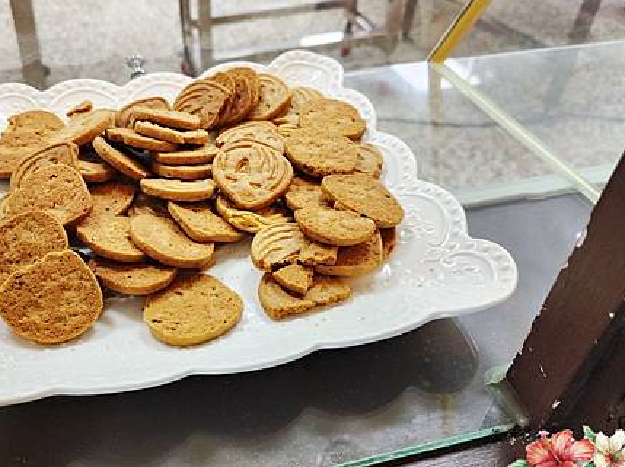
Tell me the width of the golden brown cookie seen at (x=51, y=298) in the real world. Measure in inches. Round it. Maybe 2 inches.
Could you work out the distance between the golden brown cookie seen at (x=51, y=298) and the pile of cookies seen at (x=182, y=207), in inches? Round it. They're about 4 inches apart.
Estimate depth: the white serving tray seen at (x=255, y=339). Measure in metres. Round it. Somewhere near 0.57 metres.
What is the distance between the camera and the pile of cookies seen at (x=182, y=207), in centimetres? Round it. The camera is 62 centimetres from the pile of cookies seen at (x=182, y=207).
